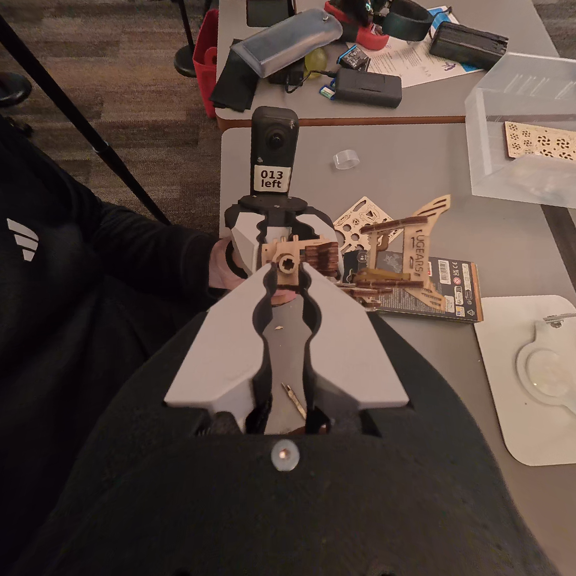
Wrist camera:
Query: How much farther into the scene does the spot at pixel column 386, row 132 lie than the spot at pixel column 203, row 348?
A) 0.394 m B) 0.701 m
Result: A) 0.394 m
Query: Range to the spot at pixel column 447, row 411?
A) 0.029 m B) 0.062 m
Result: B) 0.062 m
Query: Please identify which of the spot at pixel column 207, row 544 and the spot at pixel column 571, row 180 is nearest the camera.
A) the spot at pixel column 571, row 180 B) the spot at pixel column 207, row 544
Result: B) the spot at pixel column 207, row 544
